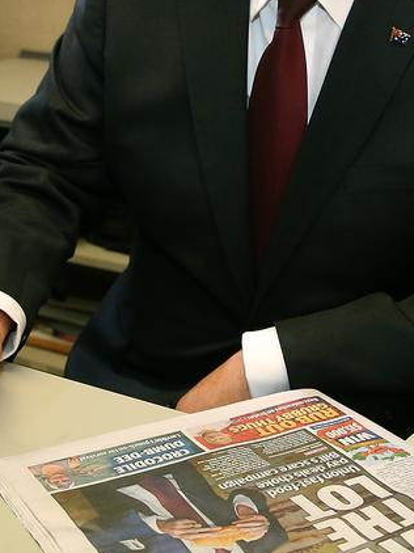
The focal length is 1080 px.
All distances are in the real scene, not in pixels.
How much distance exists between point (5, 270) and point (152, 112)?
31cm

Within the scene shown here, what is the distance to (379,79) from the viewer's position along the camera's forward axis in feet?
4.17

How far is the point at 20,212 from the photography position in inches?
52.3

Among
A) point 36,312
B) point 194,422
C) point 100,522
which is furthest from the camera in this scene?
point 36,312

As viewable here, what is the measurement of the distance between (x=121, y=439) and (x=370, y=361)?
361mm

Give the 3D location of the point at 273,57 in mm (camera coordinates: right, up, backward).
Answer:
(82, 273, -1333)

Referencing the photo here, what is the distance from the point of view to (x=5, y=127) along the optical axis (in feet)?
8.85

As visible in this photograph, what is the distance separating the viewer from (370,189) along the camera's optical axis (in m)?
1.28

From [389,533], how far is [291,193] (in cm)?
60

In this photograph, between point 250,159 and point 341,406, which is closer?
point 341,406

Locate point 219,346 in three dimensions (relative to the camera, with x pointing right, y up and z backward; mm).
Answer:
(16, -90, -1422)

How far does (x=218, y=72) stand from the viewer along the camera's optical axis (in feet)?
4.41

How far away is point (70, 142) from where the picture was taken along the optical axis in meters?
1.44

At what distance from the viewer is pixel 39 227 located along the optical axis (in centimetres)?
133

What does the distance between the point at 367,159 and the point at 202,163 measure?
205 millimetres

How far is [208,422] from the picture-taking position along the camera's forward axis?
3.03 feet

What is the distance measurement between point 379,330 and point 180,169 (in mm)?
350

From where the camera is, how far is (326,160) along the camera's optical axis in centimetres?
128

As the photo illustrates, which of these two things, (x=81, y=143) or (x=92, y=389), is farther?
(x=81, y=143)

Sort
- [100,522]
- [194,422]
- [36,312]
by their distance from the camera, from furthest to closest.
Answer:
1. [36,312]
2. [194,422]
3. [100,522]

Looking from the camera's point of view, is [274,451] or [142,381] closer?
[274,451]

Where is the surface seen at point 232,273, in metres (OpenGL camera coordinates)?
(0.03, 0.00, -1.35)

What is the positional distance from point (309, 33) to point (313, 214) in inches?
9.4
